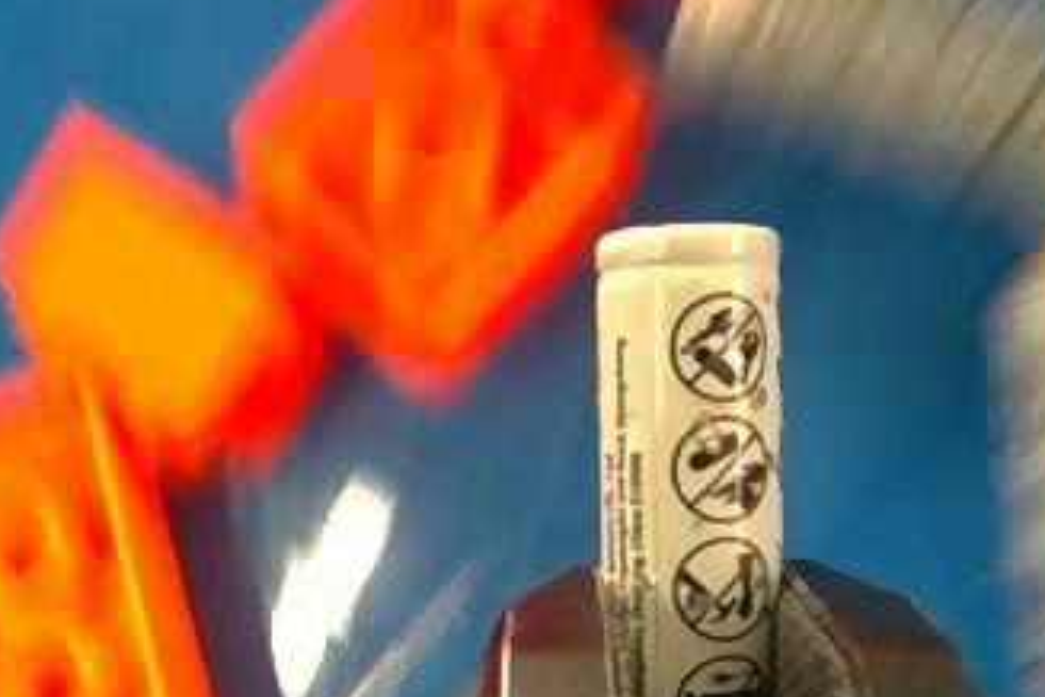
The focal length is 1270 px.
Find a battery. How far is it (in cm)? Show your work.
Location: (688, 292)
Endpoints: (602, 543), (778, 543)
Apparent size = 778 − 602 = 176 px
True size ≈ 1.3 cm
Distance from the camera = focal length × true size ÷ apparent size = 1270 × 1.3 ÷ 176 = 9.4 cm
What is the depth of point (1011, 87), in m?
0.129
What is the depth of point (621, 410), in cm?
9.4
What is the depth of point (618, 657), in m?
0.081
